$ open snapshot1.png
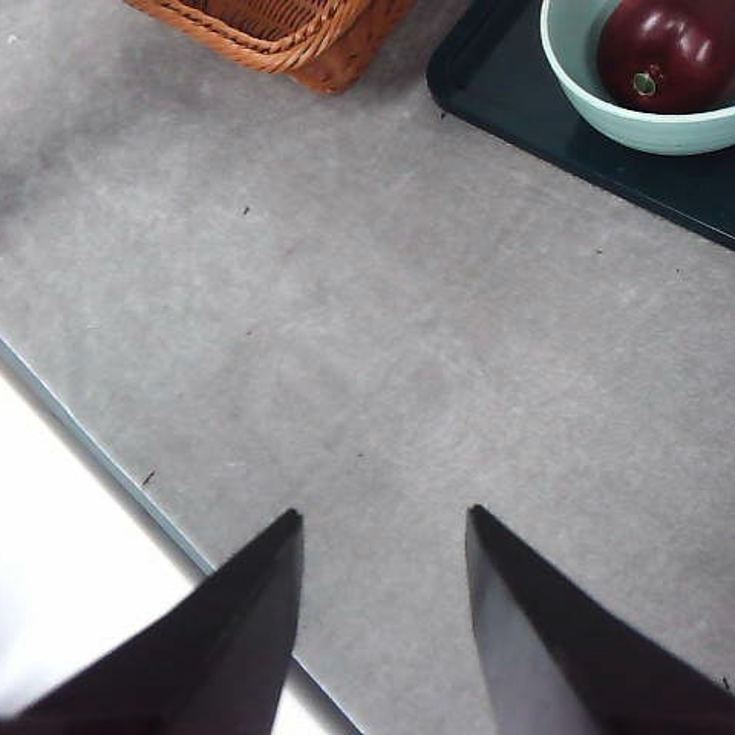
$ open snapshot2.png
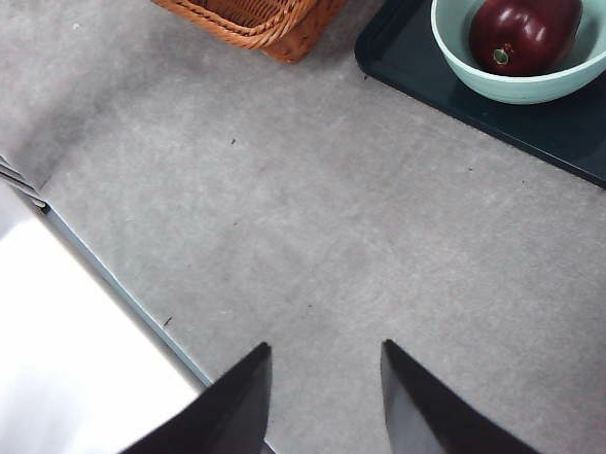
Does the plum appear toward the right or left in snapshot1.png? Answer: Right.
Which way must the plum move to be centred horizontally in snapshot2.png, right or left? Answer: Left.
